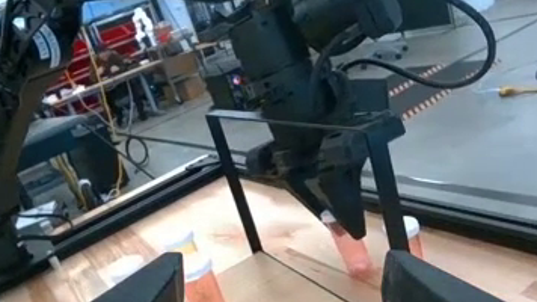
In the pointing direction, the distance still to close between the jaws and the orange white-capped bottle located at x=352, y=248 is 28.5 centimetres.
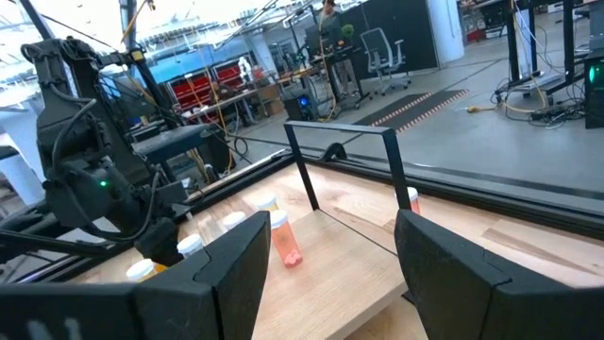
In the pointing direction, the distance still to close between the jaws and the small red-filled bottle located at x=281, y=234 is 20.2 centimetres.
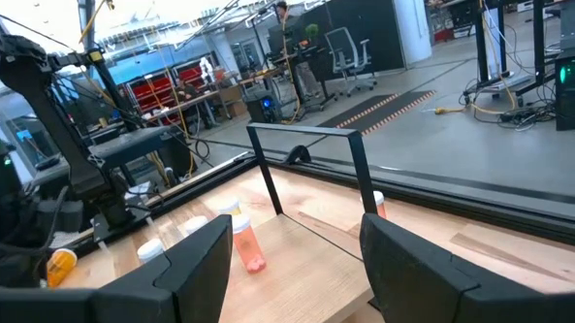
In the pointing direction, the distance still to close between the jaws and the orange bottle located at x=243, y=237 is 20.7 centimetres.
